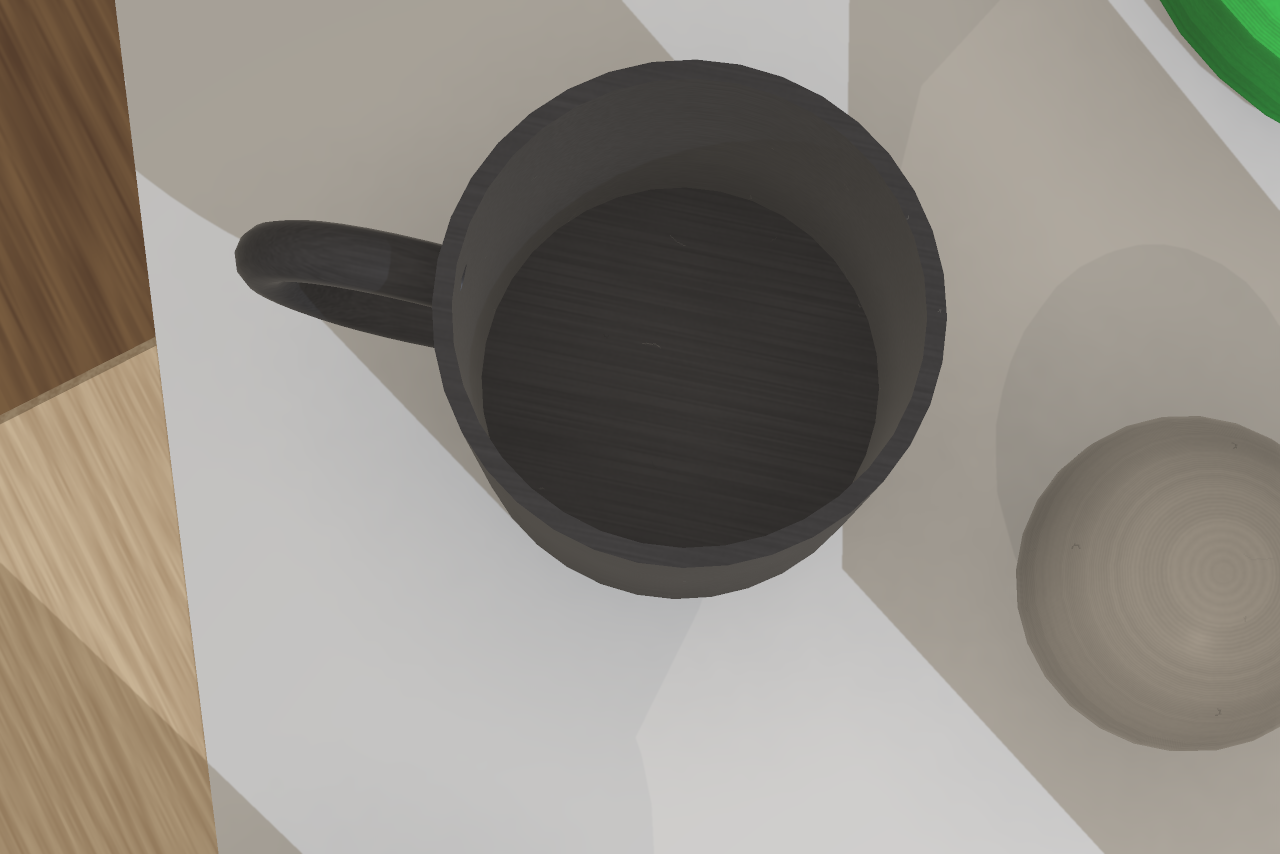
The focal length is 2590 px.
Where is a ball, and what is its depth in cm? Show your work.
Pixel: (1161, 583)
Opposite edges: (1147, 421), (1147, 745)
Size in the image = 745 - 421 = 324 px
Actual size ≈ 5.4 cm
Depth = focal length * actual size / size in the image = 2590 * 5.4 / 324 = 43.2 cm
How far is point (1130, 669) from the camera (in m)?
0.42
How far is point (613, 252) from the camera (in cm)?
47.0
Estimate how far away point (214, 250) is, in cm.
47.4
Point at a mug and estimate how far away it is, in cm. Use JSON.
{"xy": [660, 320], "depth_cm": 46.9}
